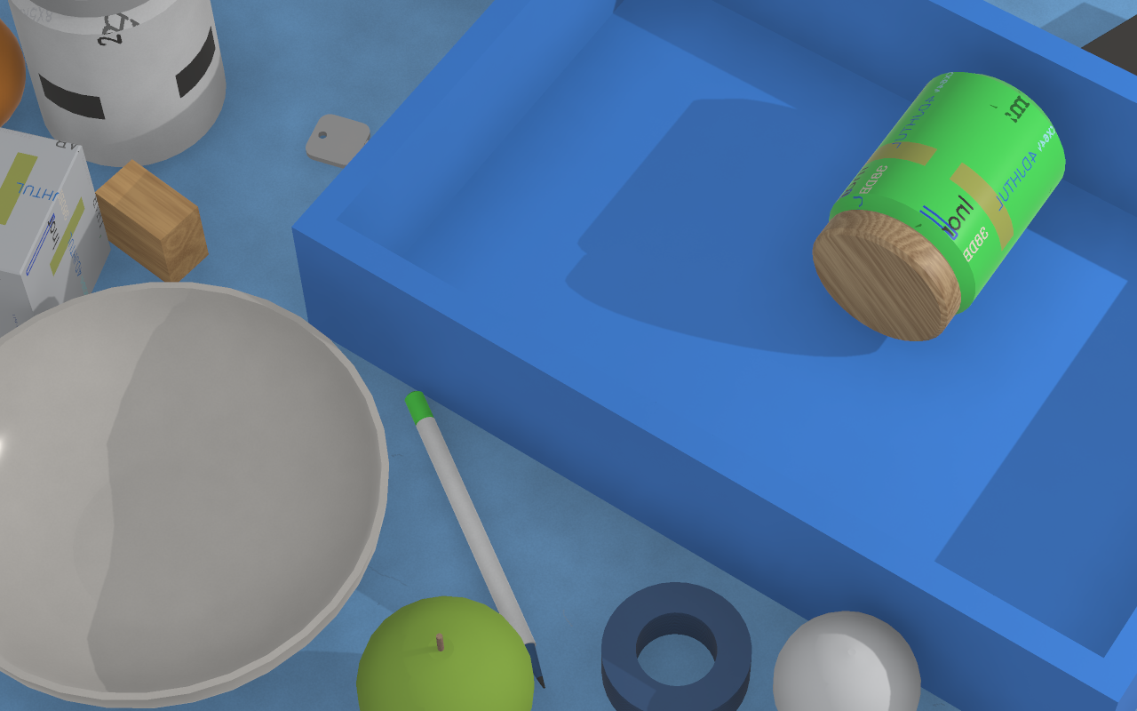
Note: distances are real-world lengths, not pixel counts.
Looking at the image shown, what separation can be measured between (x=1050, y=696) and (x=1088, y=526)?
0.114 meters

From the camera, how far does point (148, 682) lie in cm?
106.4

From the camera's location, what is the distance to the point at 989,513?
1112mm

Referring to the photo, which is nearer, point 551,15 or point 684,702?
point 684,702

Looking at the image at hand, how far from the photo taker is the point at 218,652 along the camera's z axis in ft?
3.535

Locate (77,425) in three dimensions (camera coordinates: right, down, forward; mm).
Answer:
(-205, 29, 1132)

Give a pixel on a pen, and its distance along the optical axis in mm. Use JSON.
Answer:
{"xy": [471, 523], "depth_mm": 1108}

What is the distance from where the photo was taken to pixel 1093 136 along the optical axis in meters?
1.167

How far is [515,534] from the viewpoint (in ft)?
3.655

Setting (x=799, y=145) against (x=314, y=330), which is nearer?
(x=314, y=330)

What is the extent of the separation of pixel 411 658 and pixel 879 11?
1.222 feet

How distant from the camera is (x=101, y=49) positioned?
3.742ft

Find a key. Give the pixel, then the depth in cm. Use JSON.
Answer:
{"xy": [337, 140], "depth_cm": 122.0}

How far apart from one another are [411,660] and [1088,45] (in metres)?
0.432

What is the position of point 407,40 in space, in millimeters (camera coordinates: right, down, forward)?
(-75, -146, 1254)

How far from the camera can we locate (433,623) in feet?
3.360

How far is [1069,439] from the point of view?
44.51 inches

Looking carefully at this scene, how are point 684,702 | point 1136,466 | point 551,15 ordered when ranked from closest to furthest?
1. point 684,702
2. point 1136,466
3. point 551,15

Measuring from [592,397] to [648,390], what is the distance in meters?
0.089
